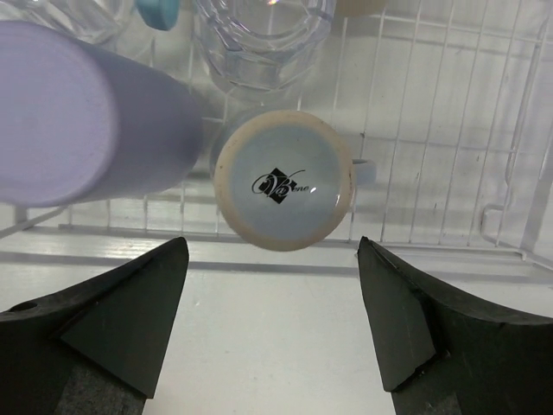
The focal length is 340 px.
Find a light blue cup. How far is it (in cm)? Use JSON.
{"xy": [287, 176], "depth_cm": 16.3}
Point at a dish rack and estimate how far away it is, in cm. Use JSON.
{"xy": [435, 88], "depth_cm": 29.9}
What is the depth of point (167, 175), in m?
0.188
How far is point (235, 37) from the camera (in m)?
0.151
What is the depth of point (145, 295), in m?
0.108
